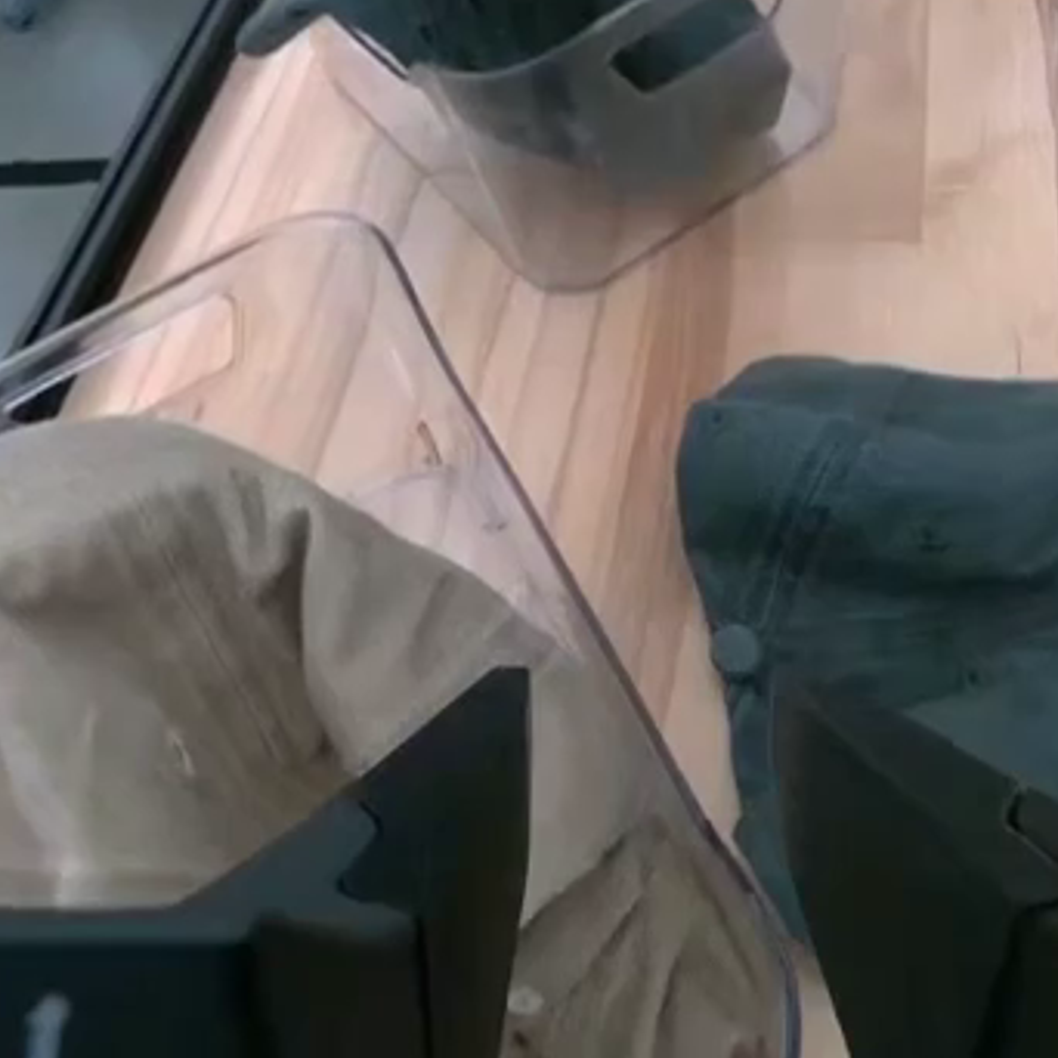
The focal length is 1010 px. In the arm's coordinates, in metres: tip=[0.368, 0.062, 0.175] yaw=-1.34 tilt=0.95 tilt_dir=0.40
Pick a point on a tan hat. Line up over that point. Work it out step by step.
Tan hat: at (94, 675)
Spot straight below the gripper: (754, 965)
Error right in the image ≈ -0.106 m
Error up in the image ≈ 0.035 m
Image right, in the arm's axes = (cos(yaw), sin(yaw)) = (cos(-1.34), sin(-1.34)) = (0.229, -0.973)
Image up, in the arm's axes = (-sin(yaw), cos(yaw)) = (0.973, 0.229)
Move = error right × image right + error up × image up = -0.106 × (0.229, -0.973) + 0.035 × (0.973, 0.229) = (0.010, 0.111) m
Goal = tip + move = (0.368, 0.062) + (0.010, 0.111) = (0.378, 0.173) m
Distance to move = √(0.010² + 0.111²) = 0.111 m
Lined up before the move (within 0.02 m)? 0.111 ≥ 0.02, so no
